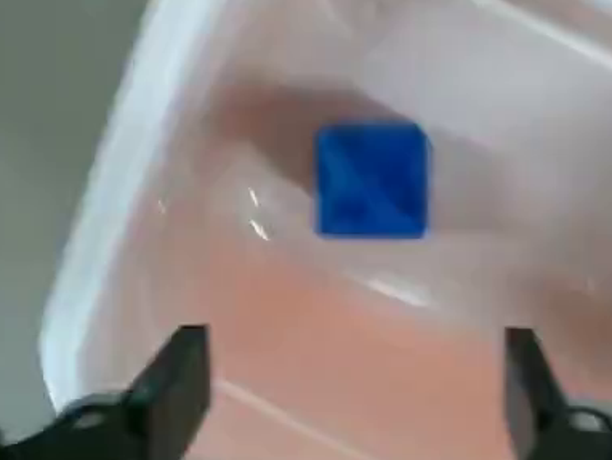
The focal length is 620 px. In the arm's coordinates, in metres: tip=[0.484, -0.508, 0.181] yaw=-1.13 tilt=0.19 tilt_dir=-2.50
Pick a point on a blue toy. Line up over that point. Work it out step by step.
Blue toy: at (372, 180)
Going straight down, the gripper lands at: (368, 151)
Offset right in the image ≈ 0.002 m
Offset up in the image ≈ -0.014 m
Image right, in the arm's axes = (cos(yaw), sin(yaw)) = (cos(-1.13), sin(-1.13)) = (0.427, -0.904)
Image up, in the arm's axes = (-sin(yaw), cos(yaw)) = (0.904, 0.427)
Move = offset right × image right + offset up × image up = 0.002 × (0.427, -0.904) + (-0.014) × (0.904, 0.427) = (-0.012, -0.008) m
New position = tip + move = (0.484, -0.508) + (-0.012, -0.008) = (0.472, -0.516) m
Length of the move = √((-0.012)² + (-0.008)²) = 0.014 m
Lined up before the move (within 0.02 m)? 0.014 < 0.02, so yes
